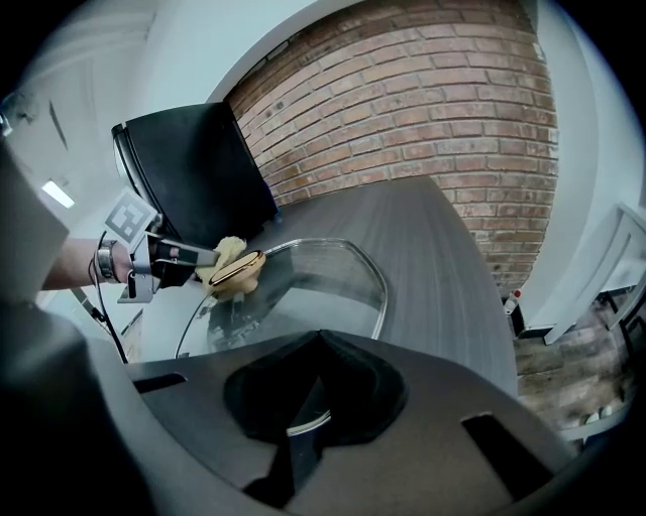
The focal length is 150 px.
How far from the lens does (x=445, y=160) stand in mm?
387

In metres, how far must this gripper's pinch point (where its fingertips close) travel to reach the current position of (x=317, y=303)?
0.055

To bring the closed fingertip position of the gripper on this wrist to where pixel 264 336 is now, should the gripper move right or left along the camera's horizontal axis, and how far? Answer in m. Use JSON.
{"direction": "left", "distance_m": 0.053}

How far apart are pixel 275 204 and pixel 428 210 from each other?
1.655ft

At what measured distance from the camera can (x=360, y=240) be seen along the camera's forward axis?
248mm

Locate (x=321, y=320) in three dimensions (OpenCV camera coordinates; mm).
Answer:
(-1, 67, 147)

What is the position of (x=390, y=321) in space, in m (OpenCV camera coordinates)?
(0.060, 0.060, 0.122)

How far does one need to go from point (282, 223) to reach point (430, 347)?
1.673ft

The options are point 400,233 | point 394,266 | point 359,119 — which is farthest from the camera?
point 359,119

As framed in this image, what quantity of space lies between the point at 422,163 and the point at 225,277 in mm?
639

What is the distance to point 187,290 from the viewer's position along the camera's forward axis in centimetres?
34.3

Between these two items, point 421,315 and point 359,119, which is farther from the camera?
point 359,119

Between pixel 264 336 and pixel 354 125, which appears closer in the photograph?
pixel 264 336

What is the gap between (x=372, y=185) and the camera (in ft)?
1.731

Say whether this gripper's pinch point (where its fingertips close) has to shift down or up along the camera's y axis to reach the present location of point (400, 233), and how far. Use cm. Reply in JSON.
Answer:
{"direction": "up", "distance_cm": 8.7}

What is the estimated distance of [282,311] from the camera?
15.8 cm

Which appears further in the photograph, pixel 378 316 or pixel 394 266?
pixel 394 266

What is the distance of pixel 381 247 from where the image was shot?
0.700 ft

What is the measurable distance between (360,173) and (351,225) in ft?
1.208

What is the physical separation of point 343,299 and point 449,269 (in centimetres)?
12.2

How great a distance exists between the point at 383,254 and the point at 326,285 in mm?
88

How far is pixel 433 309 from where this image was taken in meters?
0.113

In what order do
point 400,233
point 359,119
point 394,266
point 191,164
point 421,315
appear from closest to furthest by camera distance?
point 421,315 < point 394,266 < point 400,233 < point 191,164 < point 359,119

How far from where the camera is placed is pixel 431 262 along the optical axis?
0.156 metres

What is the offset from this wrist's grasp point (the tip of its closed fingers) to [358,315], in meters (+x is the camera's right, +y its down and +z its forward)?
(0.042, 0.006, 0.032)

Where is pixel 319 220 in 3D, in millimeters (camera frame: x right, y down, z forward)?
(-7, -93, 402)

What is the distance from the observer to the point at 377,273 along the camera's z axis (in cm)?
17.5
